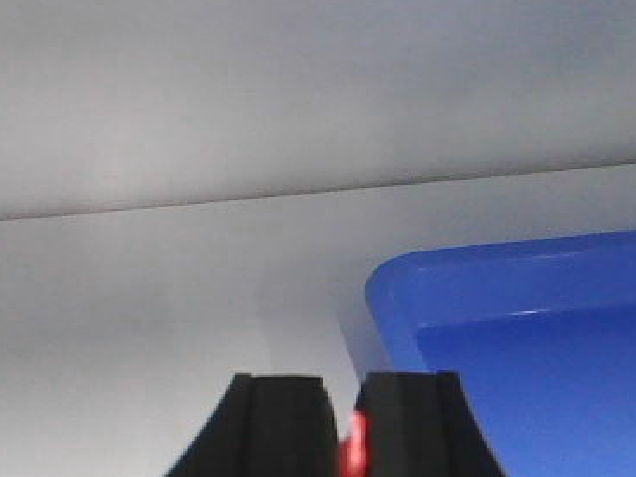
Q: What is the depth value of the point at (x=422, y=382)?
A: 11.4 cm
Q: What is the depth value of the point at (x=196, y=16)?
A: 47.2 cm
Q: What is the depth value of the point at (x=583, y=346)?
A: 39.9 cm
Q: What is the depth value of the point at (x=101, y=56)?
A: 47.3 cm
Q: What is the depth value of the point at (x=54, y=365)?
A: 39.5 cm
